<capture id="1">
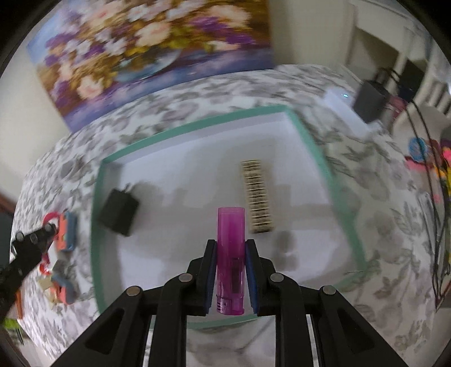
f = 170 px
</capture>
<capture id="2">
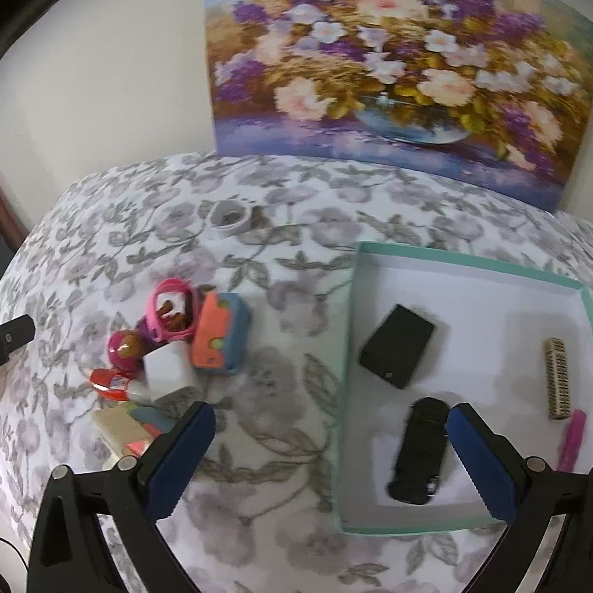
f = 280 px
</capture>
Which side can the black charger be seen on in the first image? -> left
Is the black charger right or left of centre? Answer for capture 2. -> right
